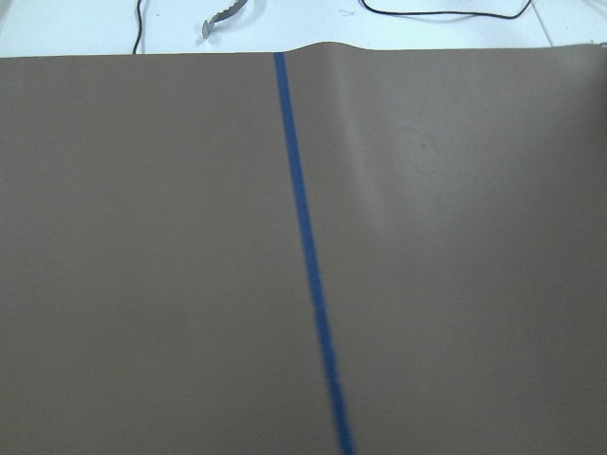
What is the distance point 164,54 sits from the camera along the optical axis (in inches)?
16.49

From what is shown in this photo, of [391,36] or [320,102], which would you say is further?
[391,36]

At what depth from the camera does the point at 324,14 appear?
1.986 ft

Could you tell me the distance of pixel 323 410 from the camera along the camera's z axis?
308 millimetres

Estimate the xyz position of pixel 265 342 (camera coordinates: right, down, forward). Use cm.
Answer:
(-2.8, 8.2, 32.2)

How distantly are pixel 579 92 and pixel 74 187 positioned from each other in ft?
1.60

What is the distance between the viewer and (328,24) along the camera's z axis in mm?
599

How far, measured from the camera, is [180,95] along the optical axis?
0.40m

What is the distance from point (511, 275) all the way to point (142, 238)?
0.980 ft

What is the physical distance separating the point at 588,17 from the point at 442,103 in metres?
0.42

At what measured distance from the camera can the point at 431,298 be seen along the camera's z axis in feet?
1.14

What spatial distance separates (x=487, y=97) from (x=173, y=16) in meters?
0.41

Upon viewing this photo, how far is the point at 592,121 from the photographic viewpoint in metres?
0.44

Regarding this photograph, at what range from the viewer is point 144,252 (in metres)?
0.34

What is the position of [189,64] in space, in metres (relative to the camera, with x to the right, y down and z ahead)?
(-0.108, -0.156, 0.417)

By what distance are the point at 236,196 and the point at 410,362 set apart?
0.19 meters

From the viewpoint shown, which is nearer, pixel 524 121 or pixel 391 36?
pixel 524 121

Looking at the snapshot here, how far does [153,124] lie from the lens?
387 mm

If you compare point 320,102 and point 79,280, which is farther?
point 320,102

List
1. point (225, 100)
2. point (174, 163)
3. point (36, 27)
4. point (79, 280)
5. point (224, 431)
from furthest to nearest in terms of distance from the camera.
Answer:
1. point (36, 27)
2. point (225, 100)
3. point (174, 163)
4. point (79, 280)
5. point (224, 431)

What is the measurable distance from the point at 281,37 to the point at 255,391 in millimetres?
458

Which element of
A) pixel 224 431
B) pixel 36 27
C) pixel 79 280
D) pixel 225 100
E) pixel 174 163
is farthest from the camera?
pixel 36 27

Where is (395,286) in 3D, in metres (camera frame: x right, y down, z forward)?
(0.072, 0.045, 0.349)
